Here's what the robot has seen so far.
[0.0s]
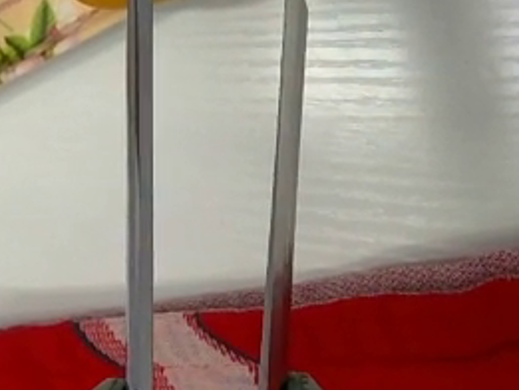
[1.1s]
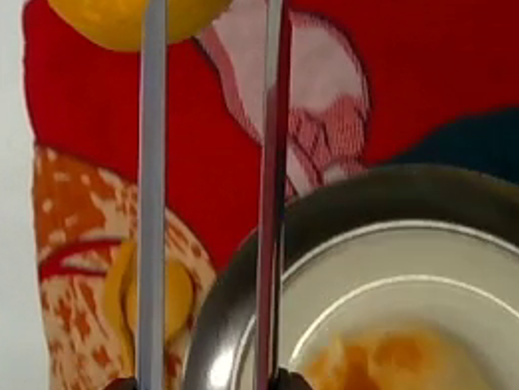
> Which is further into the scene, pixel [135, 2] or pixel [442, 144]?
Pixel [442, 144].
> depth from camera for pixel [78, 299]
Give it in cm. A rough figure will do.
44 centimetres.
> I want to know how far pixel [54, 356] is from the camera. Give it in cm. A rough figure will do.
44 centimetres.
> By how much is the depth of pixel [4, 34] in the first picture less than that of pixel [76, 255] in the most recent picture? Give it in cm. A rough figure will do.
15 centimetres.
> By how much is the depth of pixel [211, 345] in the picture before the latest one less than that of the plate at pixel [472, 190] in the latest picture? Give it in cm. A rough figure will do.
5 centimetres.
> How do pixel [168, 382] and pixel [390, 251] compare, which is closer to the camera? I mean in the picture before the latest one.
Pixel [390, 251].
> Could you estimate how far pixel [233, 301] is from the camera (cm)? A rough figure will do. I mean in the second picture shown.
35 centimetres.
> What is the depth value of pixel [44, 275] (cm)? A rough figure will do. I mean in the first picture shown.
30 centimetres.
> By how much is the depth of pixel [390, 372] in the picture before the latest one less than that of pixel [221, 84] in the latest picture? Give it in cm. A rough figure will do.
17 centimetres.
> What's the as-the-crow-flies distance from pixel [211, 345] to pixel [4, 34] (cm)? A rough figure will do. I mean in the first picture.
14 centimetres.
